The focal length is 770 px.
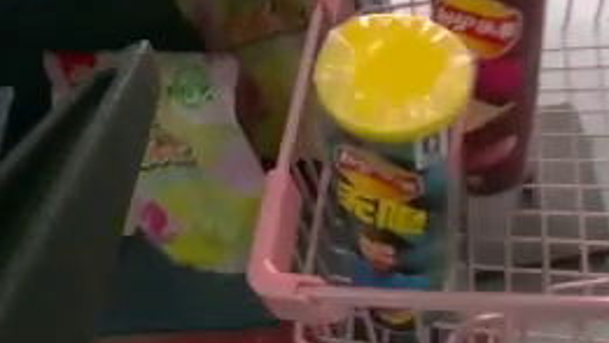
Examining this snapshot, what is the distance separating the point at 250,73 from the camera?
0.681 m

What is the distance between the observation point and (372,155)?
13.37 inches

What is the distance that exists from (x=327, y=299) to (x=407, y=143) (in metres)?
0.101

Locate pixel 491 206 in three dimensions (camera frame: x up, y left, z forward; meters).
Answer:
(-0.025, -0.134, 0.540)

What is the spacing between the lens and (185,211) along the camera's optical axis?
24.77 inches

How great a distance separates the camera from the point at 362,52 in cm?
33.2

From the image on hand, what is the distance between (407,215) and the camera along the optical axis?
374 millimetres

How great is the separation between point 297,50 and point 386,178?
32.4 centimetres

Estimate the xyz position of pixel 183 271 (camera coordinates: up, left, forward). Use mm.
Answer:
(-85, 101, 691)

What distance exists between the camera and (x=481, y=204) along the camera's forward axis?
539 mm

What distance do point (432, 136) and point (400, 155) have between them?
1.6 cm

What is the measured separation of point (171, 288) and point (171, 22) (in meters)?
0.260

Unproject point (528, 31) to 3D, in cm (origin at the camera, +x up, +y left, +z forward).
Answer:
(7.7, -12.5, 41.0)

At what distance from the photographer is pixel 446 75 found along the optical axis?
321mm

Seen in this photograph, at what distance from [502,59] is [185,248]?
34.1cm

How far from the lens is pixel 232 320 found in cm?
64.7

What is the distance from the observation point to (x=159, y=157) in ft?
1.984
